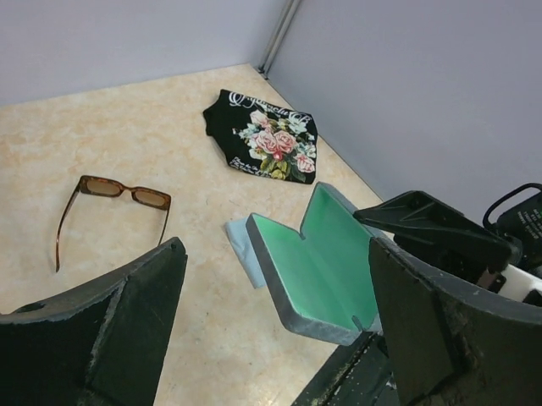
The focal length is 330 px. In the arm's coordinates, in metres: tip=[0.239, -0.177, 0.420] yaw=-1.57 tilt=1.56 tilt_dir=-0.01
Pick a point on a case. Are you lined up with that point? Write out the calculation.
Case: pixel (313, 254)
Spot straight below the gripper: (168, 394)
Gap right in the image: about 0.096 m
Gap up in the image: about 0.095 m
Image right, in the arm's axes = (cos(yaw), sin(yaw)) = (cos(-1.57), sin(-1.57)) = (0.001, -1.000)
Image up, in the arm's axes = (-sin(yaw), cos(yaw)) = (1.000, 0.001)
Move = gap right * image right + gap up * image up = 0.096 * (0.001, -1.000) + 0.095 * (1.000, 0.001) = (0.095, -0.096) m
Goal = tip + move = (0.239, -0.177) + (0.095, -0.096) = (0.334, -0.273) m
Distance to move = sqrt(0.095^2 + (-0.096)^2) = 0.135 m
Lined up (within 0.02 m)? 0.135 >= 0.02, so no
